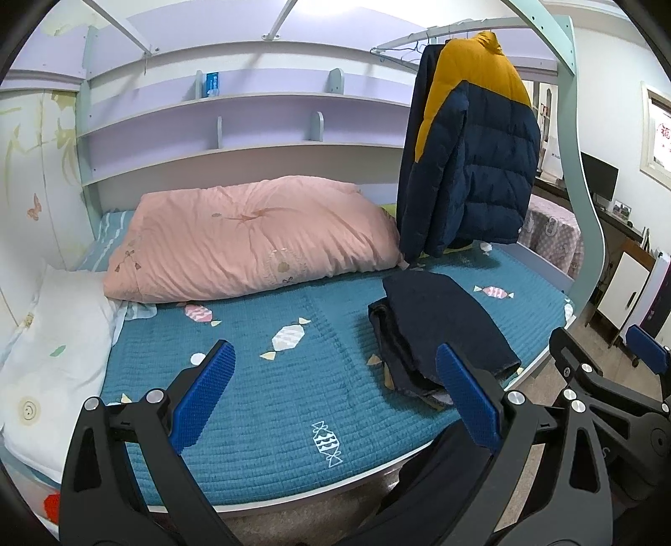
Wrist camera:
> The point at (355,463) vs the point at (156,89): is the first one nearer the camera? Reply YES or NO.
YES
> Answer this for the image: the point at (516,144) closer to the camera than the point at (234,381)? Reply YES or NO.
NO
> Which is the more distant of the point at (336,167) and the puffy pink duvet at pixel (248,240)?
Of the point at (336,167) and the puffy pink duvet at pixel (248,240), the one sitting further away is the point at (336,167).
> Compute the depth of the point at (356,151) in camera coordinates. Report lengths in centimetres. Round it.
The point at (356,151) appears at a camera distance of 125 cm.
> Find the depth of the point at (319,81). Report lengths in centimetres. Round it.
The point at (319,81) is at a depth of 101 cm.
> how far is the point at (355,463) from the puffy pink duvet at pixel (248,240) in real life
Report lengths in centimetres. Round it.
The direct distance between the puffy pink duvet at pixel (248,240) and the point at (355,463) works out to 63 cm.
